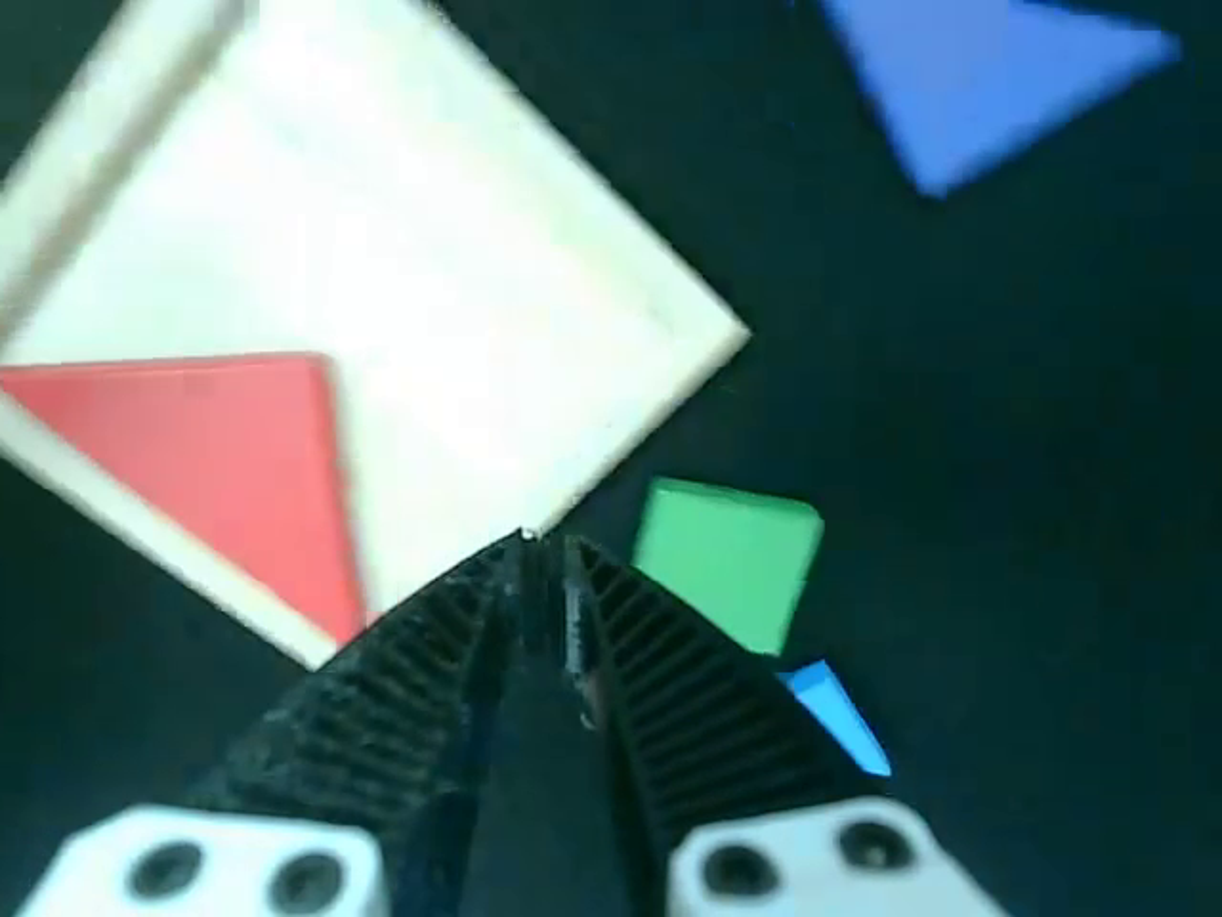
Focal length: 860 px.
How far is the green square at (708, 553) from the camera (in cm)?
19.1
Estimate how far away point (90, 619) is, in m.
0.202
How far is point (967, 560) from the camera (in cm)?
19.9
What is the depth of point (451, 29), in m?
0.159
